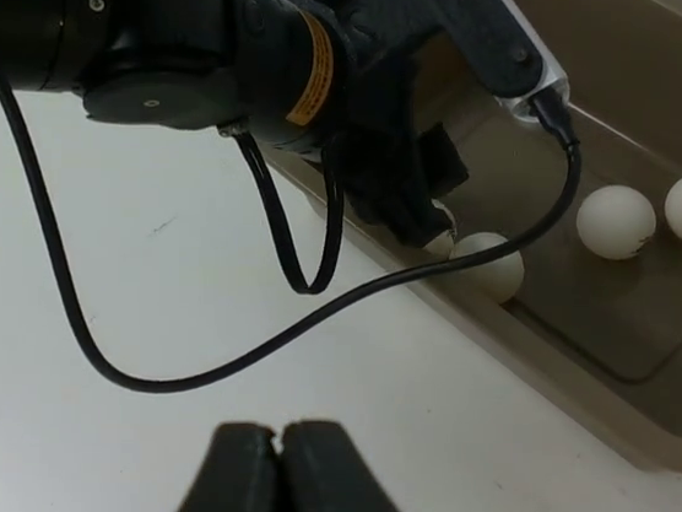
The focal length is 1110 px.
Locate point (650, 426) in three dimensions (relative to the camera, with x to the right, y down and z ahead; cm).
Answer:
(13.0, 7.2, 48.9)

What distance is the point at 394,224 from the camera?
49.3cm

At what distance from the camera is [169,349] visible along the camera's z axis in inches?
24.42

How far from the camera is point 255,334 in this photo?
623mm

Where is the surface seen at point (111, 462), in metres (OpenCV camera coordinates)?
(-0.122, 0.109, 0.586)

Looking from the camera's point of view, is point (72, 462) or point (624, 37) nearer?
point (72, 462)

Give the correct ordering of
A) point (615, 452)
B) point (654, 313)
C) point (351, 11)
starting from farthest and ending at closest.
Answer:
point (654, 313) → point (615, 452) → point (351, 11)

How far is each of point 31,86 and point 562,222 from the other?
386 millimetres

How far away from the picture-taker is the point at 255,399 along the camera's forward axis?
601 mm

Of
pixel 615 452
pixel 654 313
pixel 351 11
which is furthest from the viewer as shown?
pixel 654 313

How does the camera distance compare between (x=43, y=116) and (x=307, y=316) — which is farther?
(x=43, y=116)

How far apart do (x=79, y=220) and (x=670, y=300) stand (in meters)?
0.344

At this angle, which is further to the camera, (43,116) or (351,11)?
(43,116)

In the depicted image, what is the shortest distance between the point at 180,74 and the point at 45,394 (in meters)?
0.309

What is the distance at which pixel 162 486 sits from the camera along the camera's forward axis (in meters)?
0.577

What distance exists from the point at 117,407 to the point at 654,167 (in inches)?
13.53

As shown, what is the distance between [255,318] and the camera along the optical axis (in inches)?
24.71

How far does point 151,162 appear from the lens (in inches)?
27.29

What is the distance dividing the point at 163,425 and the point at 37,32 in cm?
30.6

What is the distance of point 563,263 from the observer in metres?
0.645

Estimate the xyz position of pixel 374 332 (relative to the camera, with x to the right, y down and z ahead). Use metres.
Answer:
(0.018, 0.042, 0.620)

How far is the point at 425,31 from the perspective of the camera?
45.9 centimetres

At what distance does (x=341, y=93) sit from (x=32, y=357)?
0.927 ft
